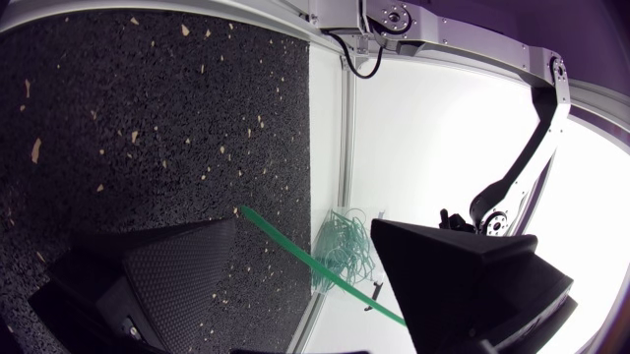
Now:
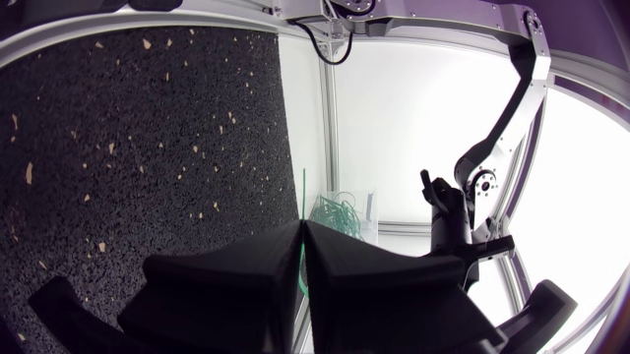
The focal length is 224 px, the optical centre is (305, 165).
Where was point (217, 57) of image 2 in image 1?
[252, 57]
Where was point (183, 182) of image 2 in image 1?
[206, 183]
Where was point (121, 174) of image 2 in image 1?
[142, 167]
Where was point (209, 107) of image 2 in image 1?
[240, 108]
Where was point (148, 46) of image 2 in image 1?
[186, 33]
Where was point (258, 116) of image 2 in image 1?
[285, 123]
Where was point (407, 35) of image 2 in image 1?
[434, 57]
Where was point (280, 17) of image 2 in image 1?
[315, 25]
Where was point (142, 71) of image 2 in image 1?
[177, 58]
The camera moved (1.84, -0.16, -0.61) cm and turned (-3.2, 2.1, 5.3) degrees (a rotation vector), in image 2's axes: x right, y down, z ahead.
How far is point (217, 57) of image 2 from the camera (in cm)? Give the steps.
Same point in image 1: (252, 57)
Lens distortion: too large to triangulate
Depth by eye ~ 17.5 cm
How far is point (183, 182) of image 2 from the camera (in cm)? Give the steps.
Same point in image 1: (206, 183)
Lens distortion: too large to triangulate
Depth by eye ~ 15.2 cm
